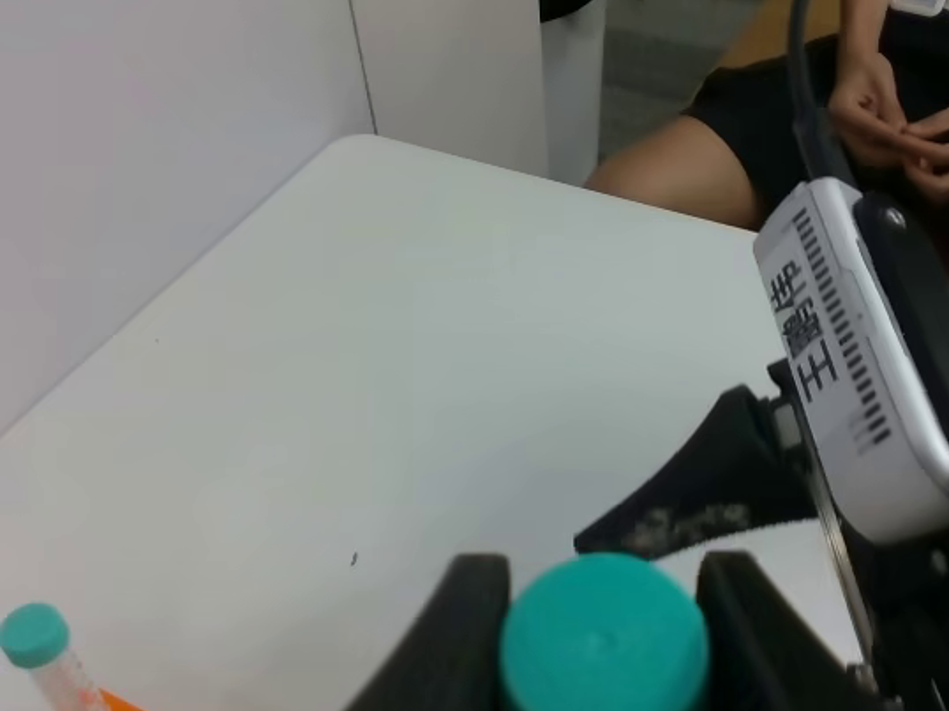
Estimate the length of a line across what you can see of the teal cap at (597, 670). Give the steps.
Actual span ≈ 1.9 cm
Opposite edges: (501, 670), (706, 670)
Span in pixels = 706 - 501 = 205 px
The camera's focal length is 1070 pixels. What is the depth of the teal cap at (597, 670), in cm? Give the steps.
Distance = focal length * actual span / span in pixels = 1070 * 1.9 / 205 = 9.9 cm
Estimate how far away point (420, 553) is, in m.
0.523
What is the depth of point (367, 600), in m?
0.503
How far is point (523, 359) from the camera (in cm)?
62.3
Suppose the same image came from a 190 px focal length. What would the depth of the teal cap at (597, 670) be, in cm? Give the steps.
Distance = focal length * actual span / span in pixels = 190 * 1.9 / 205 = 1.8 cm
